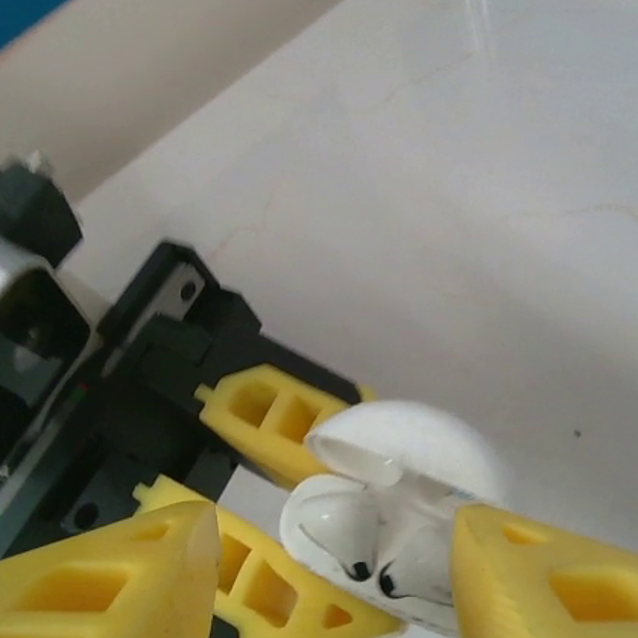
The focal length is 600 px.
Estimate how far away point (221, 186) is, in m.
0.524
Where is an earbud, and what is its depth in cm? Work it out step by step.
Pixel: (341, 521)
Edge pixels: (339, 492), (339, 562)
Size in the image = 562 - 492 = 70 px
Real size: about 1.4 cm
Distance = focal length * real size / size in the image = 600 * 1.4 / 70 = 12.0 cm
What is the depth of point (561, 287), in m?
0.349
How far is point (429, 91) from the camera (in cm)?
49.4
